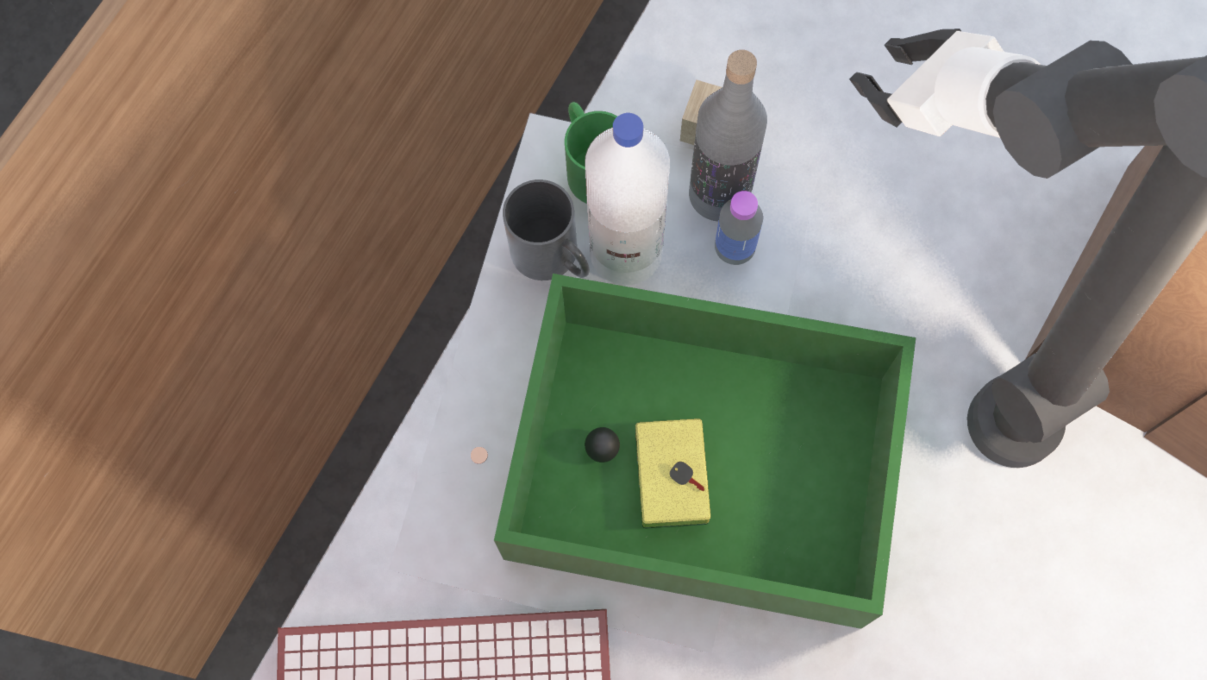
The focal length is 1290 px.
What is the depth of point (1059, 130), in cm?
99.1
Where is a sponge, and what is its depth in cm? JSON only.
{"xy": [657, 480], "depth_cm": 142.4}
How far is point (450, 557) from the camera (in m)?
1.433
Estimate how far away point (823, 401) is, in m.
1.484
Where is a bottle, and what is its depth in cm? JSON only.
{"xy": [728, 139], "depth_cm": 137.8}
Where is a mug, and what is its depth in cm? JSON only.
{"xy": [541, 223], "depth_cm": 156.1}
